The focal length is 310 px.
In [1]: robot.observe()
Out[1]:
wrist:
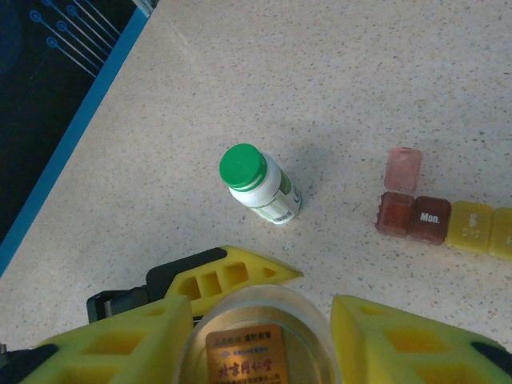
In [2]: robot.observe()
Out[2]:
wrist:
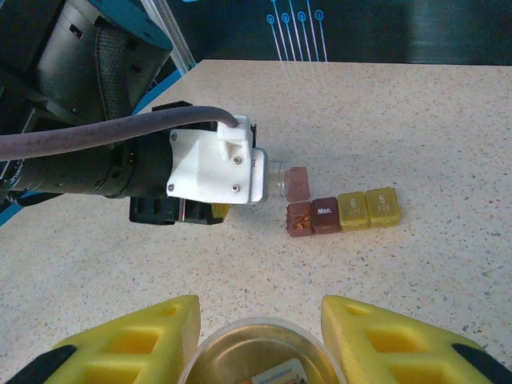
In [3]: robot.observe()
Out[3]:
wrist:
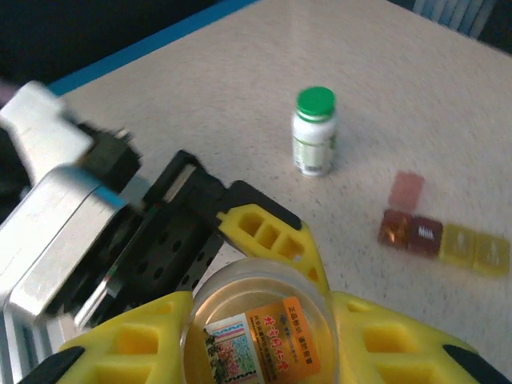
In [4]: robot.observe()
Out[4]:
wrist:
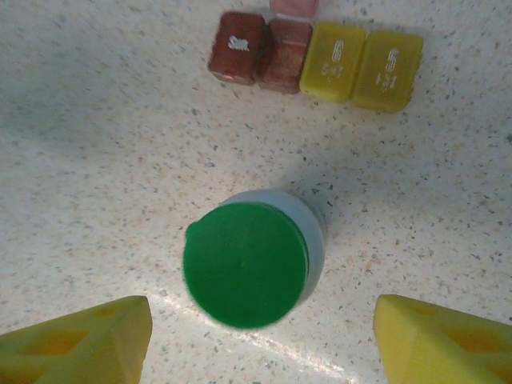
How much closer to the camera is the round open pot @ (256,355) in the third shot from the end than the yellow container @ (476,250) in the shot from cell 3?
22.3 centimeters
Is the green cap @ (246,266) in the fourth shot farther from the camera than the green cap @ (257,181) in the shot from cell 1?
no
